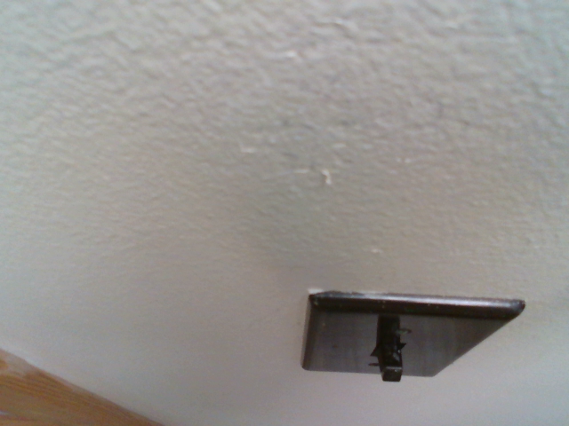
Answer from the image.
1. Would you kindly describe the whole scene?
A pale, textured wall fills most of the view, with a few small marks on its surface. A dark plate with a protruding toggle is mounted toward the lower right, and a strip of orange-brown wood-like material shows in the lower left corner. The image is somewhat blurry and seen from a steep angle.
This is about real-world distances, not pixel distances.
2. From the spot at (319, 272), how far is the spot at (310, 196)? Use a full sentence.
Measured in 3D, the distance from the spot at (319, 272) to the spot at (310, 196) is 42mm.
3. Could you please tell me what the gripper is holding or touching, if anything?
No gripper is visible in the photo, so nothing can be seen being held or touched.
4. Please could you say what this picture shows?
The picture shows a dark switch plate with a toggle in the middle, mounted on a pale textured wall.
